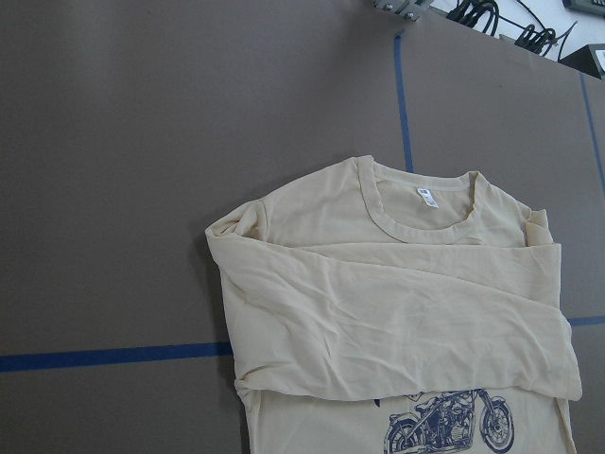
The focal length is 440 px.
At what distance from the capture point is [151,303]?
1.066 ft

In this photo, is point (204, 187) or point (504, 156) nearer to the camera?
point (204, 187)

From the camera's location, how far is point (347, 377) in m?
0.380

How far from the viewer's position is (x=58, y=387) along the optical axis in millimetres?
286

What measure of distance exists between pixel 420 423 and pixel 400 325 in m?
0.091

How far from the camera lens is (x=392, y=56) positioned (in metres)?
0.515

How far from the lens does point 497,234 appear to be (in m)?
0.525

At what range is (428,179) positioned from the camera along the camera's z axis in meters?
0.493

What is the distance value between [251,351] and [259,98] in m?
0.229

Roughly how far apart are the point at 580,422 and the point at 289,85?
51.6cm

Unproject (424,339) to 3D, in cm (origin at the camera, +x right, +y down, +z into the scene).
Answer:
(12.0, 10.8, 43.5)

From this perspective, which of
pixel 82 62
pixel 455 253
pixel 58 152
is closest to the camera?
pixel 58 152

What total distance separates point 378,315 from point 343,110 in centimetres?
21.3

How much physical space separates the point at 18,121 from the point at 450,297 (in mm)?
415

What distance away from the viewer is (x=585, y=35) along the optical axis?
95.9 cm

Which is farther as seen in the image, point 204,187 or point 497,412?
point 497,412

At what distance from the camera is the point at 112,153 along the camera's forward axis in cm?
33.7

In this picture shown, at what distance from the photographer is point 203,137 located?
37.7 centimetres

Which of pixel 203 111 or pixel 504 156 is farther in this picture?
pixel 504 156

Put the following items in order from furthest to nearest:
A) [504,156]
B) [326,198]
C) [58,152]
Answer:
[504,156] → [326,198] → [58,152]

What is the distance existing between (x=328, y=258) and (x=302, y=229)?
0.036 meters

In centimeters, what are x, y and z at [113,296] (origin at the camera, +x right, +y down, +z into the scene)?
(-13.5, 4.8, 31.4)

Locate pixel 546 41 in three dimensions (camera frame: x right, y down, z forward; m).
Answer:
(0.442, -0.342, 0.794)
